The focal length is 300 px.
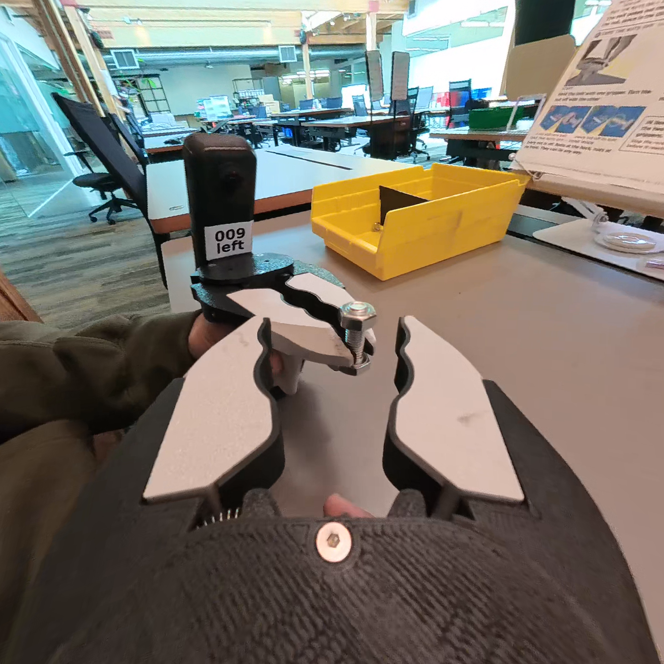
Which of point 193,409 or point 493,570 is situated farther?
point 193,409

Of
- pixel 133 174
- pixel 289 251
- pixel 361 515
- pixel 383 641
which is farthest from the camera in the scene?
pixel 133 174

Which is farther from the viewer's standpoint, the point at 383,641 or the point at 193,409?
the point at 193,409

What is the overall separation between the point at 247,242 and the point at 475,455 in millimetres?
225

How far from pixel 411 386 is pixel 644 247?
1.934 ft

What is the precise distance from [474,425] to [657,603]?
7.35 inches

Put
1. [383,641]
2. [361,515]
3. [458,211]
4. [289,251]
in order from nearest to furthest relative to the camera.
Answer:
1. [383,641]
2. [361,515]
3. [458,211]
4. [289,251]

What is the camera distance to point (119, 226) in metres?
3.400

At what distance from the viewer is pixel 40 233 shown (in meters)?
3.428

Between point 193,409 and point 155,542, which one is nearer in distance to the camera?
point 155,542

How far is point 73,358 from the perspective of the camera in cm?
23.6

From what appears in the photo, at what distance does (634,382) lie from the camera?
258mm

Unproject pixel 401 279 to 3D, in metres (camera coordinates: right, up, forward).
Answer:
(0.103, 0.078, 0.439)

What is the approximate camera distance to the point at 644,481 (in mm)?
194

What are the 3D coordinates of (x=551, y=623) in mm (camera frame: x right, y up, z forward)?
(31, -41, 41)

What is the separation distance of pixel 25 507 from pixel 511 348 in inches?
15.70

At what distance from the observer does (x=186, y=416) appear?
3.07 inches

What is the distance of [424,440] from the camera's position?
0.072 m

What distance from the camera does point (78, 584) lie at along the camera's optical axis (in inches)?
1.89

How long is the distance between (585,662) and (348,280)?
43.0 centimetres

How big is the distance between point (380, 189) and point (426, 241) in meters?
0.202

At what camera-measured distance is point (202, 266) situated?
0.733 feet

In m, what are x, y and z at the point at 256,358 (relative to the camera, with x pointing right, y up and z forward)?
(-0.025, -0.009, 0.099)
